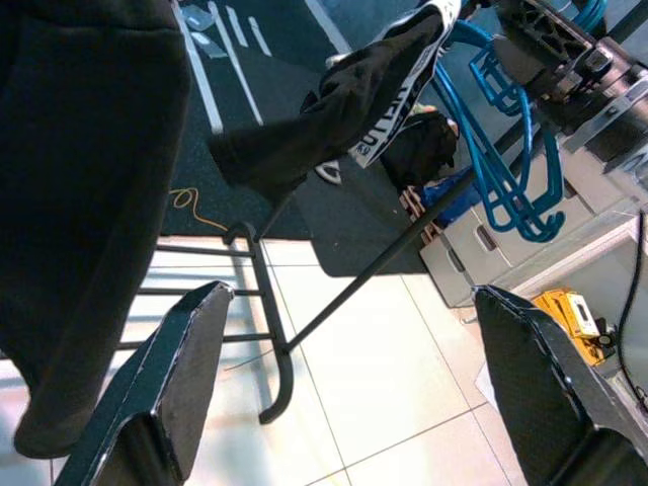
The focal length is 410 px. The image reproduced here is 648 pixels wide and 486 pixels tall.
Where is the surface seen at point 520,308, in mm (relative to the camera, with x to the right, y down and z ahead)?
(43, 15, 92)

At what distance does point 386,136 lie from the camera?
489 millimetres

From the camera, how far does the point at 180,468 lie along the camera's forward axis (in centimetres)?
7.7

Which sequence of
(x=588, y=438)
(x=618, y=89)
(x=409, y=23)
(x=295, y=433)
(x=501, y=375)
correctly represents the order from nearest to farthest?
(x=588, y=438) < (x=501, y=375) < (x=618, y=89) < (x=409, y=23) < (x=295, y=433)

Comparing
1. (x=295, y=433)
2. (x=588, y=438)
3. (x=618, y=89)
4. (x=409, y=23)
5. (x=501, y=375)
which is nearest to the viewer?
(x=588, y=438)

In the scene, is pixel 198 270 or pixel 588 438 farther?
pixel 198 270

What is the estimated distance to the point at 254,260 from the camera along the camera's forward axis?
1011mm

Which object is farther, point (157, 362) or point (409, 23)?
point (409, 23)

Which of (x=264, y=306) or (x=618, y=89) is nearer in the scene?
(x=618, y=89)

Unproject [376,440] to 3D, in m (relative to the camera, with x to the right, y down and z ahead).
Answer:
(0.123, 0.499, 1.031)

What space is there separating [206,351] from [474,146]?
1.578ft

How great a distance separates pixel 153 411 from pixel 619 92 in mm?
303

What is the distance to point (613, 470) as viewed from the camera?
6.6 centimetres

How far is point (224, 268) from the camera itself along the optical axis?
3.522 ft

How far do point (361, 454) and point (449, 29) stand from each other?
3.023 feet

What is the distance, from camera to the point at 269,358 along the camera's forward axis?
0.980 metres

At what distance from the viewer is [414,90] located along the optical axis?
0.452 metres

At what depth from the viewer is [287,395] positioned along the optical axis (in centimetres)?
86.3

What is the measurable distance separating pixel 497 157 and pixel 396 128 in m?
0.128

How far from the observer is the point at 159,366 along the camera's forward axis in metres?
0.073

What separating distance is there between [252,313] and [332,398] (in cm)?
29.0

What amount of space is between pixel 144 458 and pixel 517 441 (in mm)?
71

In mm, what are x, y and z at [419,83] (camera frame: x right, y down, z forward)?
(101, -174, 449)
